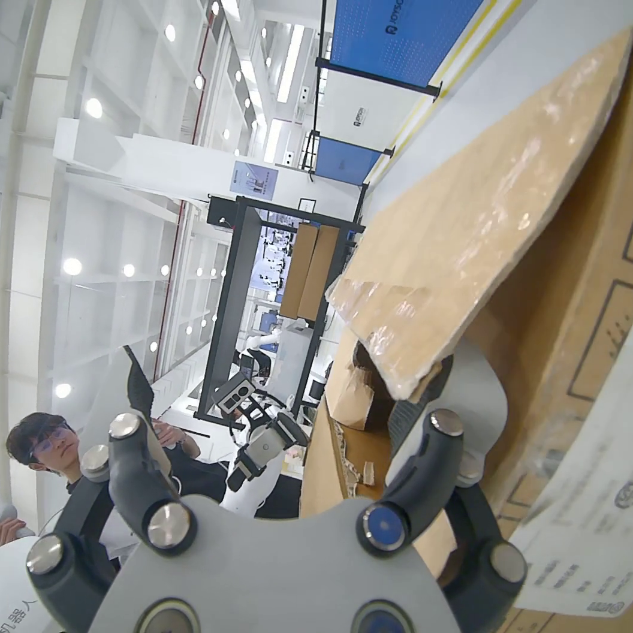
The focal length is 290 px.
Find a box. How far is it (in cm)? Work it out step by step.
Location: (306, 238)
Edge pixels: (287, 317), (309, 224)
Apparent span = √((309 − 287)² + (317 − 224)²) = 96 px
Actual span ≈ 30.6 cm
Distance = focal length × actual span ÷ apparent span = 290 × 30.6 ÷ 96 = 92.4 cm
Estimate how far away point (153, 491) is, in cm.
6.5
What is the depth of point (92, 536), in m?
0.07
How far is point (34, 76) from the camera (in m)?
2.32
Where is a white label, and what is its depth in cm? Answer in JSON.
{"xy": [593, 528], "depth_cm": 8.6}
